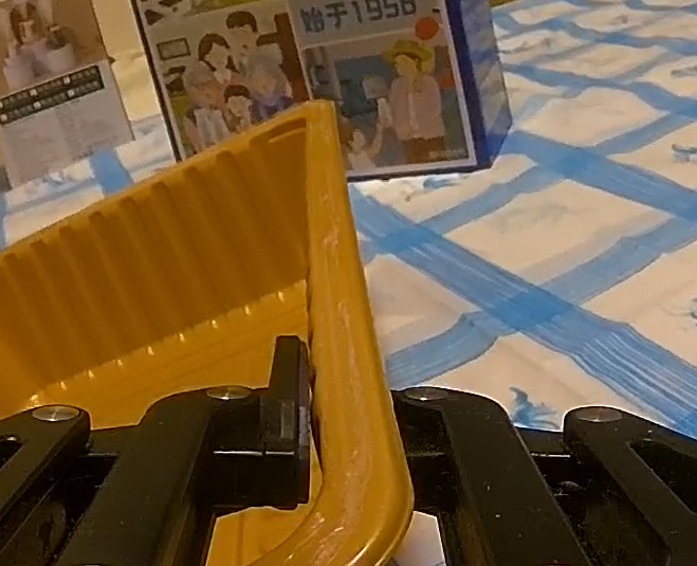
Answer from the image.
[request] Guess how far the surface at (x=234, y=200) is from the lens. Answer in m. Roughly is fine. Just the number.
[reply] 0.31
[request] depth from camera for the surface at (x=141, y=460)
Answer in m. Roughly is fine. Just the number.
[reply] 0.08
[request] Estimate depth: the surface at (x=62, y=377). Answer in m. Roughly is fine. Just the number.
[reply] 0.33
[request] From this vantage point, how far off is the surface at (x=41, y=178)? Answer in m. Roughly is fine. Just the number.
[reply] 0.71
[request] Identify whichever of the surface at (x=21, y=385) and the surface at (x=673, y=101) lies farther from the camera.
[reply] surface at (x=673, y=101)
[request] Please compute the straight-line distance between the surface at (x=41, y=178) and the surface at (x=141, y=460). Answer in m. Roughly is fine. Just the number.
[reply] 0.69
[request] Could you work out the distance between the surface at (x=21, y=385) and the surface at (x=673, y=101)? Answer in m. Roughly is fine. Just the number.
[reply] 0.44
